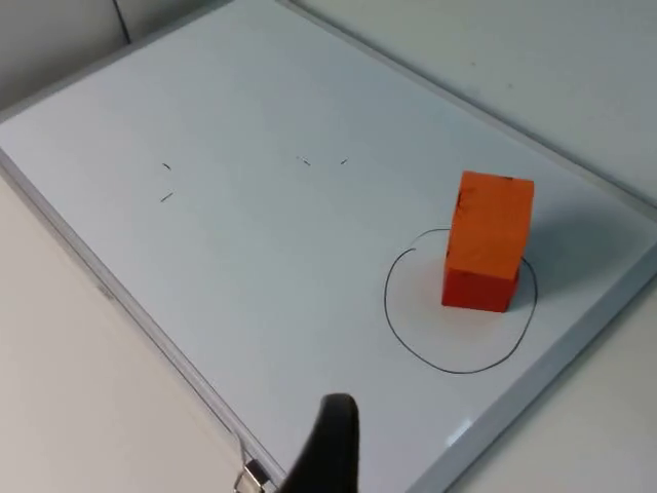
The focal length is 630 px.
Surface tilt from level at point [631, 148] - 0 degrees
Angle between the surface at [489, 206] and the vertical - 87 degrees
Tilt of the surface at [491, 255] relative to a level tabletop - 88 degrees
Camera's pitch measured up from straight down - 39 degrees
